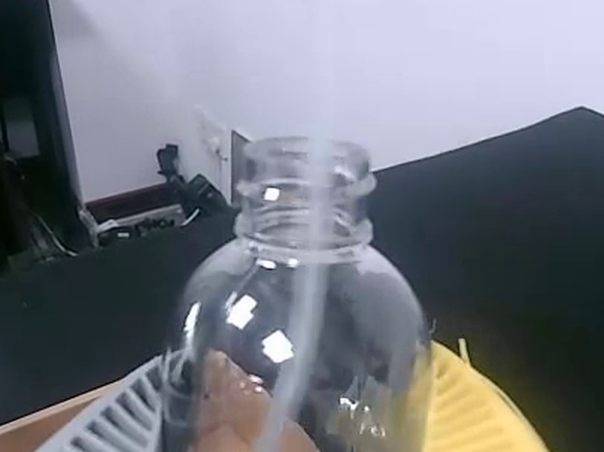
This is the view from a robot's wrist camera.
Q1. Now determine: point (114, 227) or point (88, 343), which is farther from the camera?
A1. point (114, 227)

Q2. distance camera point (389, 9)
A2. 1.013 metres

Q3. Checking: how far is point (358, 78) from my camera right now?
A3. 1.120 metres

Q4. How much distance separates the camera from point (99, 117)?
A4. 1.796 metres

